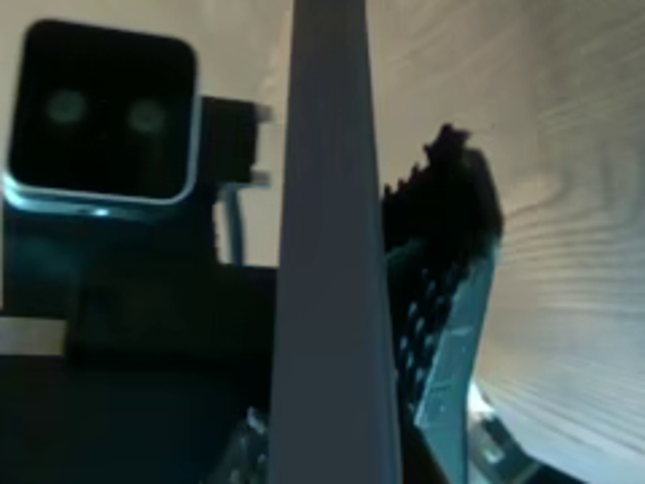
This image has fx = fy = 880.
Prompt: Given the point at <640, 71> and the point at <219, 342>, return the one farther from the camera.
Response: the point at <640, 71>

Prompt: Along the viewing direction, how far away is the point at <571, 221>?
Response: approx. 16.3in

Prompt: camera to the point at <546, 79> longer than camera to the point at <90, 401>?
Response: yep

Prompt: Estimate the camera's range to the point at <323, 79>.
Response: approx. 4.0in

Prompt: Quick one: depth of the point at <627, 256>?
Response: approx. 15.2in

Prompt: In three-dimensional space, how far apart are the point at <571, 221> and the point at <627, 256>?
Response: approx. 1.4in

